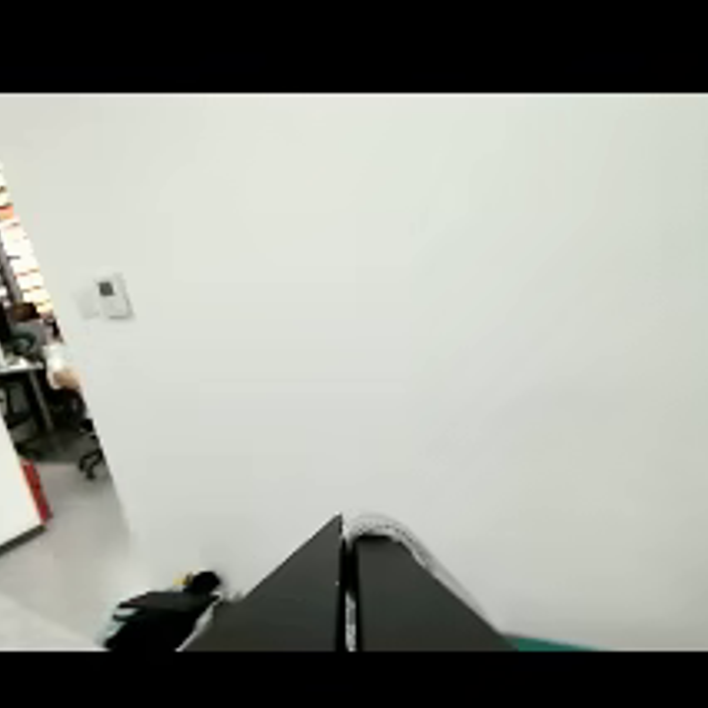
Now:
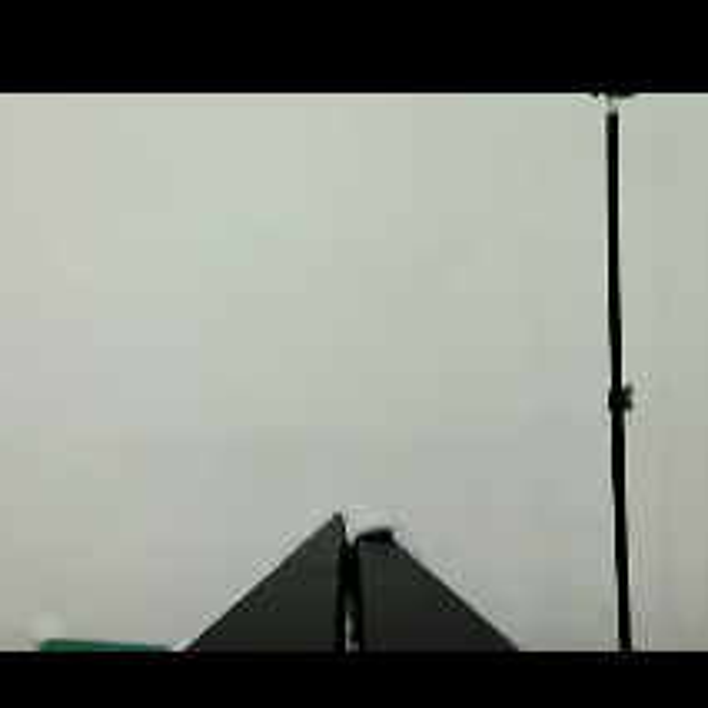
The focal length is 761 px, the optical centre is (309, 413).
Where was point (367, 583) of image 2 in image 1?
on the gripper
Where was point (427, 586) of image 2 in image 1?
on the gripper
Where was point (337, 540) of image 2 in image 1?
on the gripper
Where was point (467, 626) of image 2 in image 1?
on the gripper
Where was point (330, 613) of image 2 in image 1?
on the gripper
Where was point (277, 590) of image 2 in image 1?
on the gripper
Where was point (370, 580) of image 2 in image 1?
on the gripper
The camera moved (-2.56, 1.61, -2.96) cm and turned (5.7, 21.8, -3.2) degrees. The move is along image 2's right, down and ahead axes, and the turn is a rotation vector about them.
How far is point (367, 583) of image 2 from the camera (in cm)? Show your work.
Match in image 1: it moves with the camera, so can't triangulate
Estimated depth ≈ 15.8 cm
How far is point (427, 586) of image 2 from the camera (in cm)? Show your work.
Match in image 1: it moves with the camera, so can't triangulate
Estimated depth ≈ 15.2 cm
